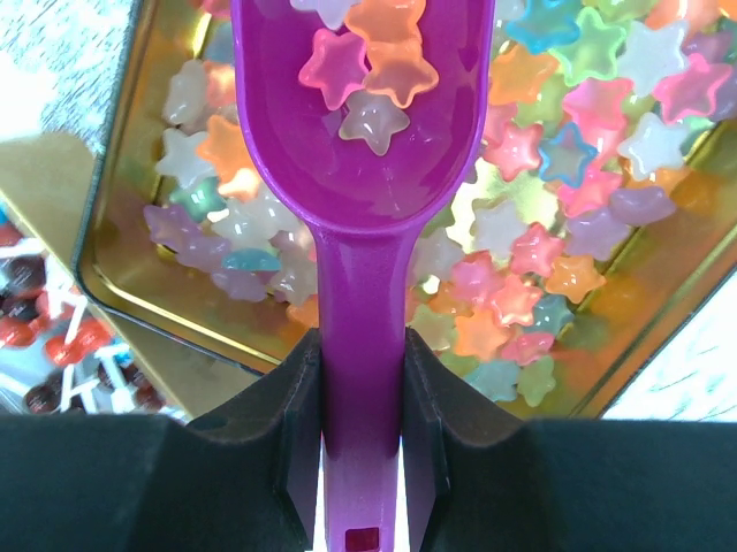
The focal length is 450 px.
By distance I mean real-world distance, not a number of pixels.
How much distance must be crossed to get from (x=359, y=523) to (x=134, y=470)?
9.9 cm

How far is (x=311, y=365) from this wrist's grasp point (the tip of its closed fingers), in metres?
0.04

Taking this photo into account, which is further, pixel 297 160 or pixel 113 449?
pixel 297 160

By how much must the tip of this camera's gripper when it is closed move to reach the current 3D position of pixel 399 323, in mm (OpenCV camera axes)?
(8, -9, -42)

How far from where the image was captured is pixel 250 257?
16.6 centimetres

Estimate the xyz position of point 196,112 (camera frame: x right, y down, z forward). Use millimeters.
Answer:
(-59, -58, 153)

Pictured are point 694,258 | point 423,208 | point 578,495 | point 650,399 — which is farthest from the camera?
point 650,399

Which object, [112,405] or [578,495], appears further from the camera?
[112,405]

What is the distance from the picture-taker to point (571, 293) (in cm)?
17.4

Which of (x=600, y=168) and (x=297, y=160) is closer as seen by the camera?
(x=297, y=160)

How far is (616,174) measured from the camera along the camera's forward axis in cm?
15.3

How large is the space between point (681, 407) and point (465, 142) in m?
0.19

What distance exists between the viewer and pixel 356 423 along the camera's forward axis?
0.11 m

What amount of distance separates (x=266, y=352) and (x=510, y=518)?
0.15 metres

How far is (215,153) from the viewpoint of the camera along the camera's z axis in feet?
0.50

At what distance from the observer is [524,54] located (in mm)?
137

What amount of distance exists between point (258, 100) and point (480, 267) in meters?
0.10

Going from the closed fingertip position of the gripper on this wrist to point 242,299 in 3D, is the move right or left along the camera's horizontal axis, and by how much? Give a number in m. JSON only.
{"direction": "left", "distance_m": 0.046}

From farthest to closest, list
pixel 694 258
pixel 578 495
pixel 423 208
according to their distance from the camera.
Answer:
pixel 694 258 > pixel 423 208 > pixel 578 495

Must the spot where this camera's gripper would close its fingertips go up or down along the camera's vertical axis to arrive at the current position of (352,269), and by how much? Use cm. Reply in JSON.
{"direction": "up", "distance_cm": 2.2}

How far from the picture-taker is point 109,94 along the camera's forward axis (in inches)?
6.34

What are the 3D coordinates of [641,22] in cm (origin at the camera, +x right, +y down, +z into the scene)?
(8.1, -7.7, 13.2)

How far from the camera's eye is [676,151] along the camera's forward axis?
0.15 metres

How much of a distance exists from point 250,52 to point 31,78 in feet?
0.40

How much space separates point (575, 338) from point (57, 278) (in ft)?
0.69

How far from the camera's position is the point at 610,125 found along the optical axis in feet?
0.48

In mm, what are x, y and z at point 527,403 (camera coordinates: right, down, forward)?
(65, 50, 185)
